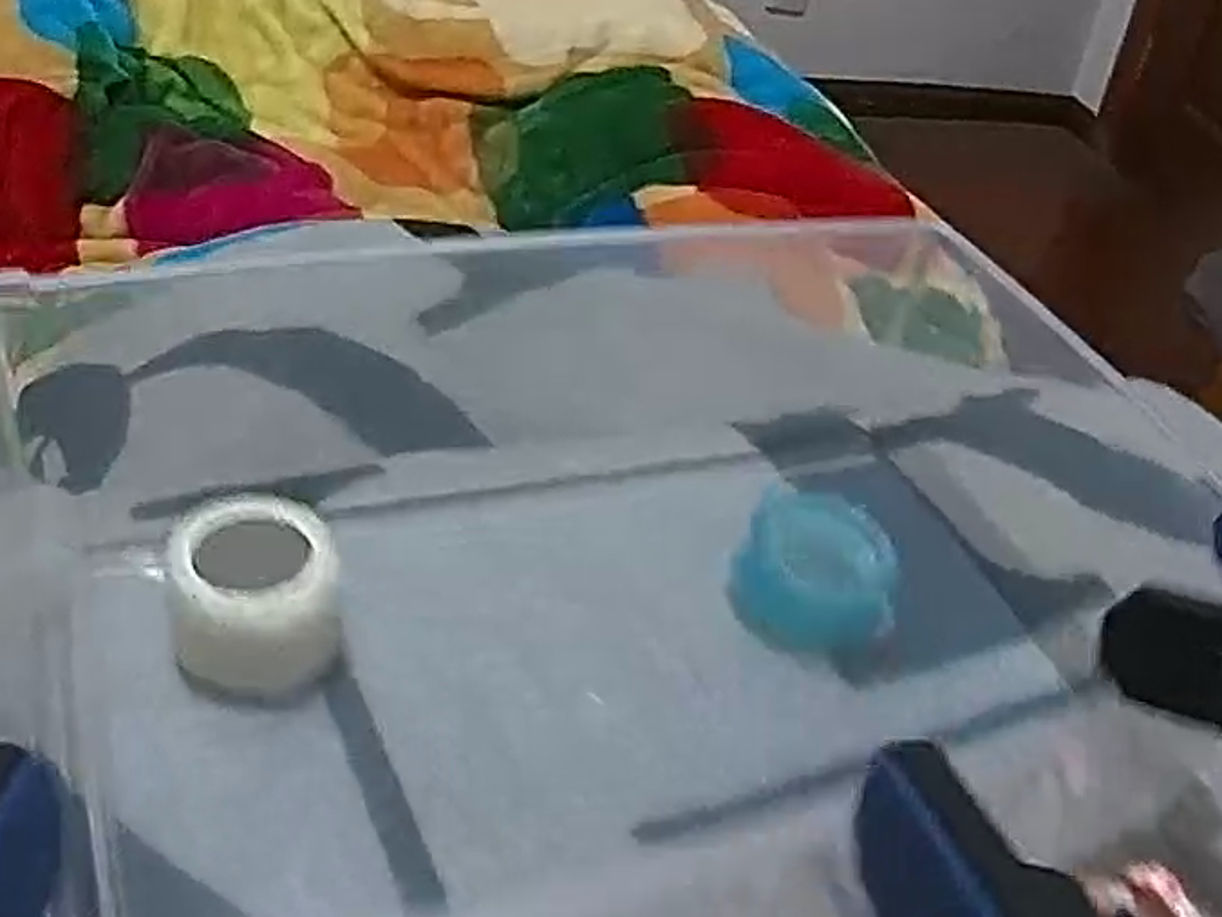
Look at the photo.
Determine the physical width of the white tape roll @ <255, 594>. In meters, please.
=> 0.036 m
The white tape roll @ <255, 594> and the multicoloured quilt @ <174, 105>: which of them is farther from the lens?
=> The multicoloured quilt
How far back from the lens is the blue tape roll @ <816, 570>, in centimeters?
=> 25.6 cm
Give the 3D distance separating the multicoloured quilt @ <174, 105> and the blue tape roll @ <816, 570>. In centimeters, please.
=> 57.0 cm
